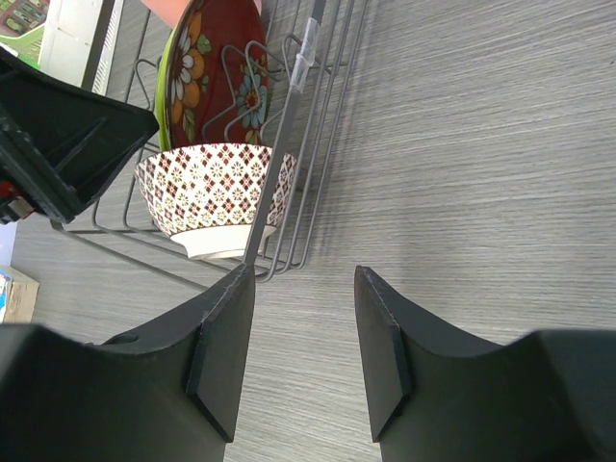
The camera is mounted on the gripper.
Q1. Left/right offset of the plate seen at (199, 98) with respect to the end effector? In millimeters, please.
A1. Left 76 millimeters

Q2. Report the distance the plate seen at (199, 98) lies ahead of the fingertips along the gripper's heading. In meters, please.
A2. About 0.160 meters

